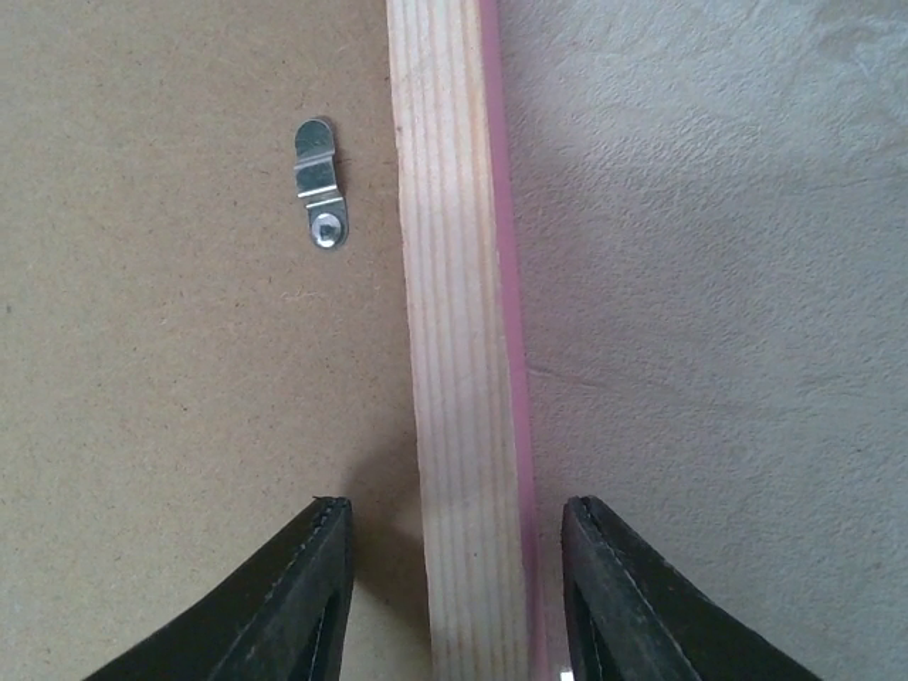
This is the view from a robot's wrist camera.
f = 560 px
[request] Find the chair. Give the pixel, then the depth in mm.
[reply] I can't tell, because I don't see any chair.
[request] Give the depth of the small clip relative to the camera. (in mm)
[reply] 109mm.
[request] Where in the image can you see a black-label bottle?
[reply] The camera can't see the black-label bottle from here.
